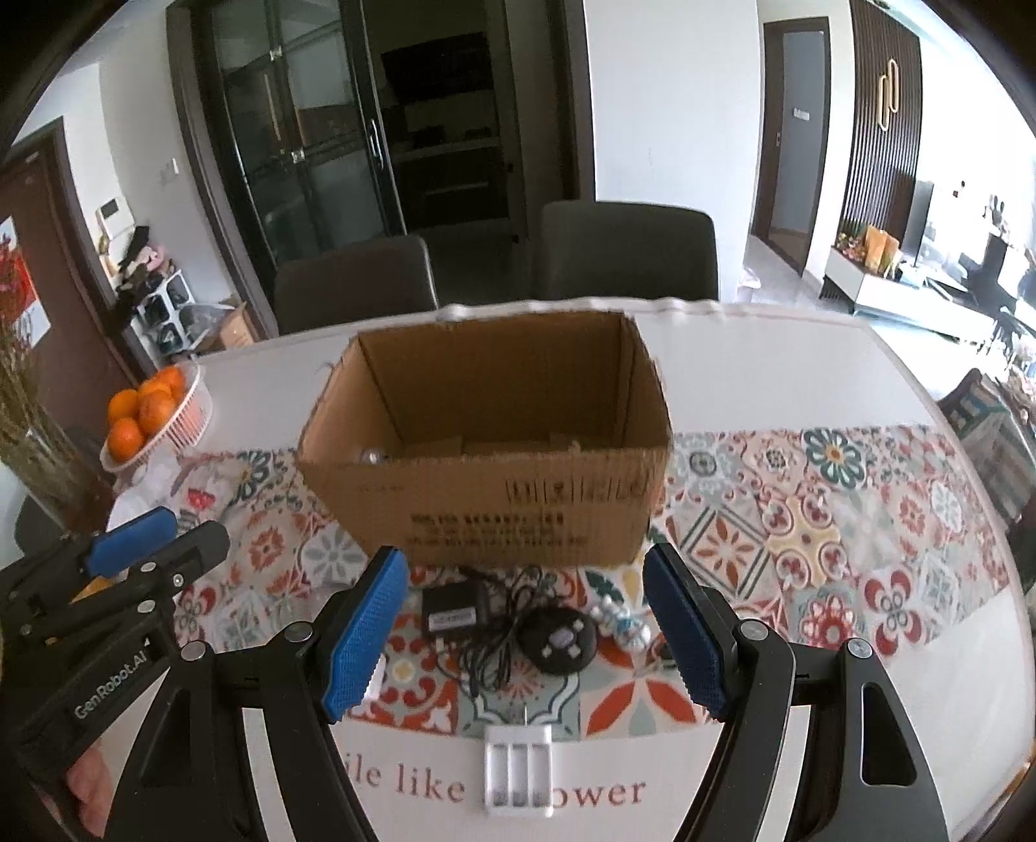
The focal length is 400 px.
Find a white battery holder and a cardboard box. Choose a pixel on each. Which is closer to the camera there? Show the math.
White battery holder: at (519, 755), depth ≈ 22.3 cm
Cardboard box: at (523, 436), depth ≈ 40.5 cm
Compare the depths: 22.3 < 40.5
Answer: white battery holder
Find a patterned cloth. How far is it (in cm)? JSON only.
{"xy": [829, 536], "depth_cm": 30.2}
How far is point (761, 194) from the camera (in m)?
2.505
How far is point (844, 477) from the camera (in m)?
0.342
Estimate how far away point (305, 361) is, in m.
0.584
